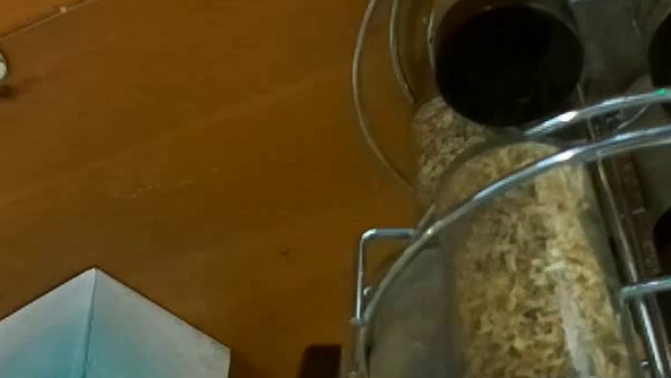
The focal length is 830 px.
### What's the spatial distance between the point at (561, 83) and the tan-filled jar at (547, 307)?
Approx. 0.081 metres

### What's the spatial distance between the point at (368, 205) and the point at (174, 18)?
Approx. 0.138 metres

### What's the spatial distance between the point at (259, 290) and the point at (562, 135)?
Approx. 0.303 metres

### What's the spatial distance between the point at (489, 250) and the point at (289, 87)?
Approx. 0.211 metres

### I want to know how far the point at (561, 83) is from the camera.
Approx. 0.230 metres

### Tell me by how much the point at (289, 87) is farther from the camera than the point at (562, 135).
Approx. 0.169 metres

